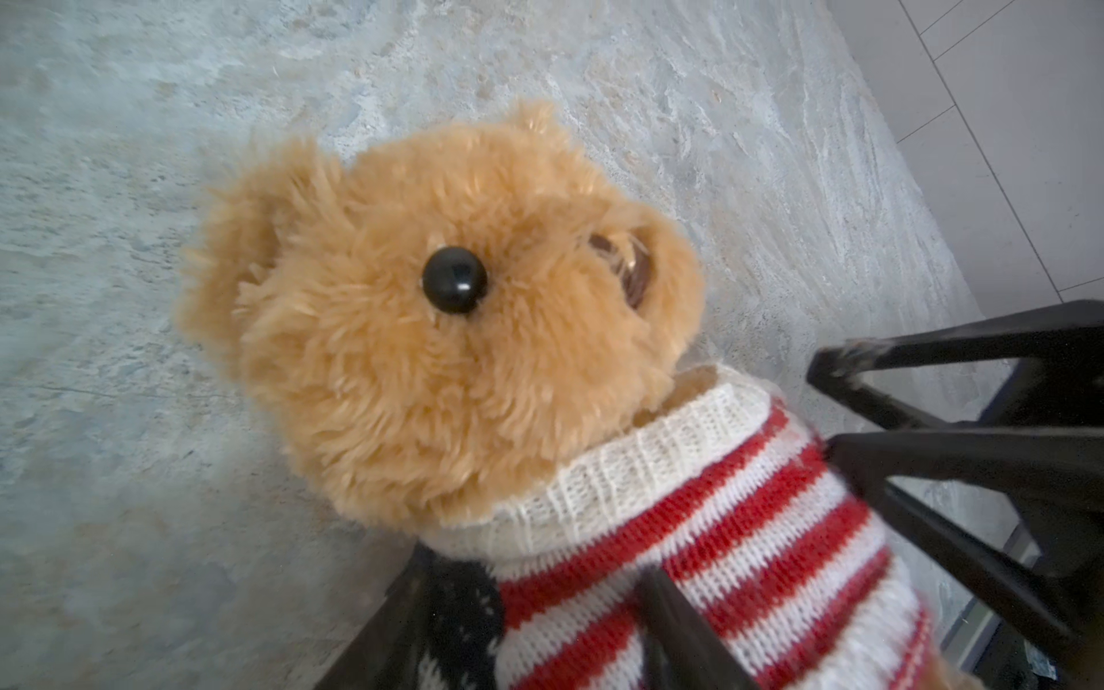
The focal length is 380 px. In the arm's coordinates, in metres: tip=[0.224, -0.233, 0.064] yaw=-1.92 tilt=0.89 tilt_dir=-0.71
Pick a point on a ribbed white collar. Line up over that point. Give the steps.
Ribbed white collar: at (627, 469)
Spot straight below the gripper: (529, 590)
Offset right in the image: about 0.012 m
Offset up in the image: about 0.025 m
Image right, in the arm's axes = (cos(yaw), sin(yaw)) = (cos(-1.92), sin(-1.92)) = (-0.342, -0.940)
Image up, in the arm's axes = (-sin(yaw), cos(yaw)) = (0.940, -0.342)
Move = offset right * image right + offset up * image up = 0.012 * (-0.342, -0.940) + 0.025 * (0.940, -0.342) = (0.019, -0.020) m
Target = tip + move = (0.224, -0.233) + (0.019, -0.020) = (0.243, -0.253) m
Length of the move = sqrt(0.019^2 + (-0.020)^2) = 0.028 m
Lined up before the move (within 0.02 m)? 0.028 >= 0.02, so no
